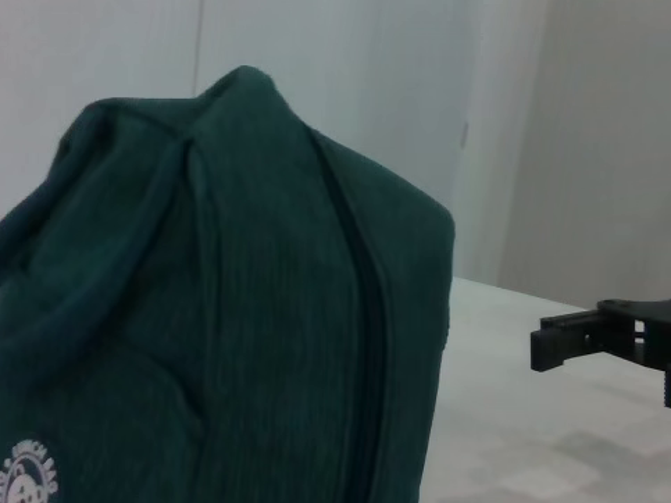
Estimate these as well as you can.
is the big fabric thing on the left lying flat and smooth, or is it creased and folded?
it's creased and folded rather than flat.
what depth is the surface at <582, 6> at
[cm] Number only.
145.6
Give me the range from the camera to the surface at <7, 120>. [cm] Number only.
55.9
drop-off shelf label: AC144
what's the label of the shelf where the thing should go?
shelf AC144
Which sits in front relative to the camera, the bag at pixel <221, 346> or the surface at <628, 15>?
bag at pixel <221, 346>
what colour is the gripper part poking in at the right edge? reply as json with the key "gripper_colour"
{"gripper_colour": "black"}
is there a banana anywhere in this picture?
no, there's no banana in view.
